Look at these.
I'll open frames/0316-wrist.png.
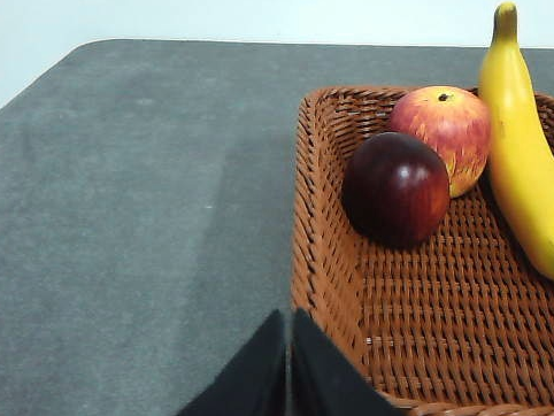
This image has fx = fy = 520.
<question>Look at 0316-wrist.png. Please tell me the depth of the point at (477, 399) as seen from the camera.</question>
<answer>234 mm</answer>
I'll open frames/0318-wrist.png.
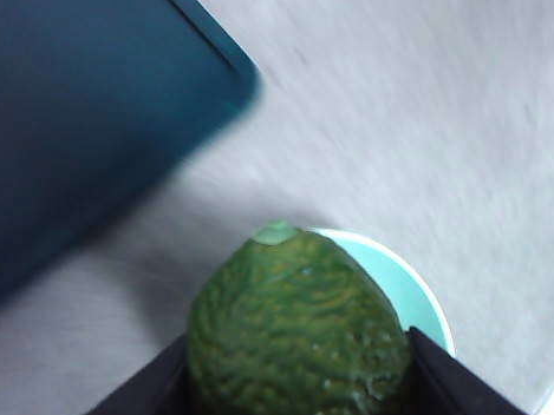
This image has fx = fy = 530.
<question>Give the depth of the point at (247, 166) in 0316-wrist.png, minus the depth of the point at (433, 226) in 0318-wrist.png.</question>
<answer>101 mm</answer>
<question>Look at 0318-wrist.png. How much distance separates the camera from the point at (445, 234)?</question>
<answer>324 mm</answer>
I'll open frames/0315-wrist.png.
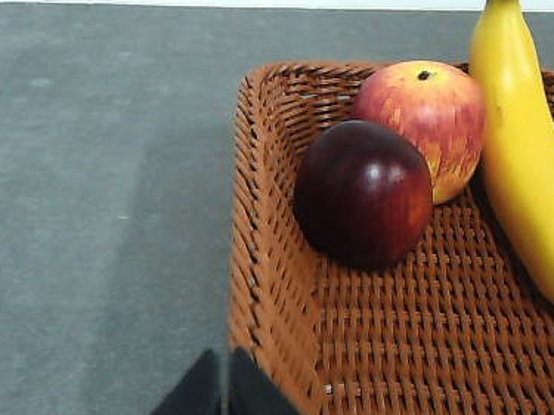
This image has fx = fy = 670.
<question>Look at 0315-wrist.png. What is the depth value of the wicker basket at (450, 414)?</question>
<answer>257 mm</answer>
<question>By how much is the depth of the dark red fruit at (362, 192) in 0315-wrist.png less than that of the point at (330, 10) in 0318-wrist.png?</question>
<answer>56 mm</answer>
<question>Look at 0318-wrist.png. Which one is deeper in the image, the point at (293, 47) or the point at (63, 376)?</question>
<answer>The point at (293, 47)</answer>
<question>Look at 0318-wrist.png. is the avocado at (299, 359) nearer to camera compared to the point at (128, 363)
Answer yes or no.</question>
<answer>Yes</answer>
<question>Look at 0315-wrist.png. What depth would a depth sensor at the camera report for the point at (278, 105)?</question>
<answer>393 mm</answer>
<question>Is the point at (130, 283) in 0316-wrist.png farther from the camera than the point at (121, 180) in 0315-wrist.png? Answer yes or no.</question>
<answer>No</answer>
